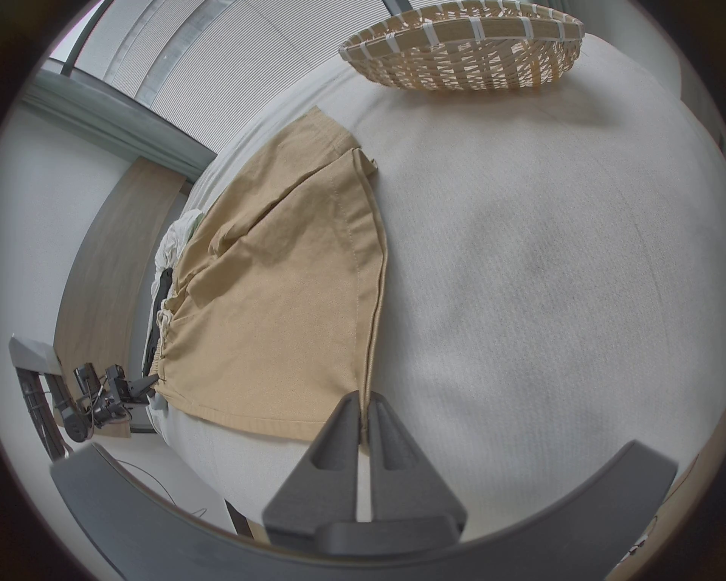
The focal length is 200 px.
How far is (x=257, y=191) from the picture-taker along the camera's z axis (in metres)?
0.25

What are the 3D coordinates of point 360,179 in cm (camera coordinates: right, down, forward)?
(-0.1, -7.8, 12.7)

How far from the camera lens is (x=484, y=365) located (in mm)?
80

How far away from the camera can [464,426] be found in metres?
0.08

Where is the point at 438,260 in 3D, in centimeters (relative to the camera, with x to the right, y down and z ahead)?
(4.2, -1.7, 10.4)

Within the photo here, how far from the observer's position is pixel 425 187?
0.12m

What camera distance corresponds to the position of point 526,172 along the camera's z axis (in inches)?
3.32

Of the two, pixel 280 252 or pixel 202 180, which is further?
pixel 202 180

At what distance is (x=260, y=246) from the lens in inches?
6.77

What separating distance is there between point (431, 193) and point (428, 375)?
10.8 cm

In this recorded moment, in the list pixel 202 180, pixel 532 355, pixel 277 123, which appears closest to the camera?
pixel 532 355

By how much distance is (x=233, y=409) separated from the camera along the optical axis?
0.524ft

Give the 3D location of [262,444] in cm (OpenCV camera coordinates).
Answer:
(-8.8, 13.6, 13.4)

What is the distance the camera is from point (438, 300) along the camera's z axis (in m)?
0.10

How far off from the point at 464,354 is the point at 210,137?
5.227 ft

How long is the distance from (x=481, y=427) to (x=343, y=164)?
0.18 meters

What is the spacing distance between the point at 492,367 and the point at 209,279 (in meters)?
0.30

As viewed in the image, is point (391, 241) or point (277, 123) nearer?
point (391, 241)

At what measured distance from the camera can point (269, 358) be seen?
151 mm

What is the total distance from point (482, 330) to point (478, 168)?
9.9cm

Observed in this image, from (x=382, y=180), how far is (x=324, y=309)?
0.345ft

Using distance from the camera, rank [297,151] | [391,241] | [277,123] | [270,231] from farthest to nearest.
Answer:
[277,123], [297,151], [270,231], [391,241]

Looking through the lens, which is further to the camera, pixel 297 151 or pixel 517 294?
pixel 297 151
